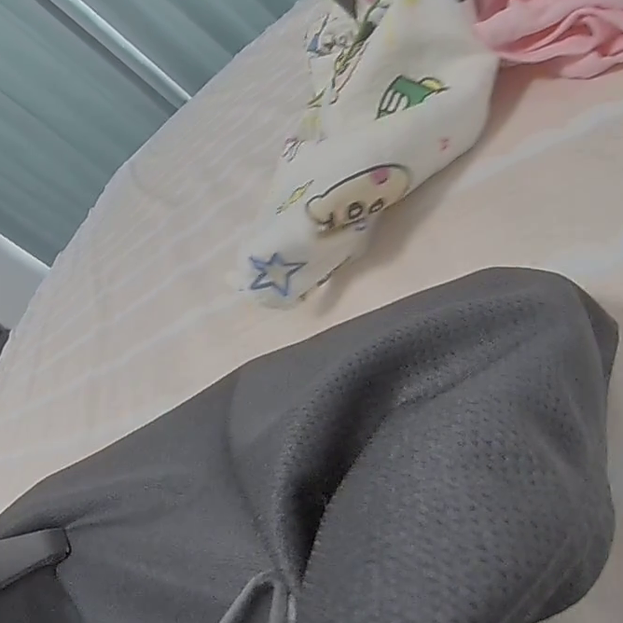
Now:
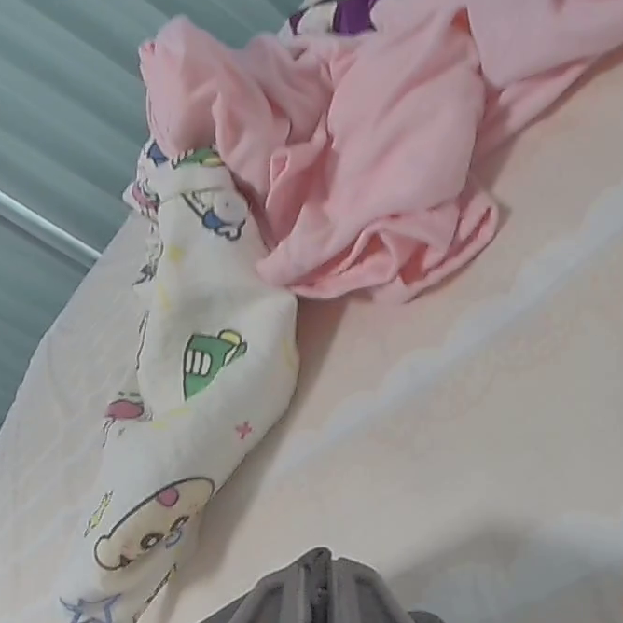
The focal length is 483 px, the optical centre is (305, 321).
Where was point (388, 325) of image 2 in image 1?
[573, 91]
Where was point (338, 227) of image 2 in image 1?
[548, 9]
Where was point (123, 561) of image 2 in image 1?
[330, 220]
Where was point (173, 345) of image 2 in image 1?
[380, 81]
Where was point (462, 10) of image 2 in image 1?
out of view
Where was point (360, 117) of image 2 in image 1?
out of view
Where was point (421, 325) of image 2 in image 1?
[604, 89]
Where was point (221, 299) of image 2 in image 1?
[434, 48]
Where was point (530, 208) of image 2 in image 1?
out of view
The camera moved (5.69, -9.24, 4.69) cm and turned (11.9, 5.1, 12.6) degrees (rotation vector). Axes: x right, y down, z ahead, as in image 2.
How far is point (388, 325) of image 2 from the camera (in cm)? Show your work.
In image 1: (573, 91)
Lens distortion: too large to triangulate
Depth by eye ≈ 18.7 cm
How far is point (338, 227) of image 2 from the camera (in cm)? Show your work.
In image 1: (548, 9)
Lens distortion: too large to triangulate
Depth by eye ≈ 18.8 cm
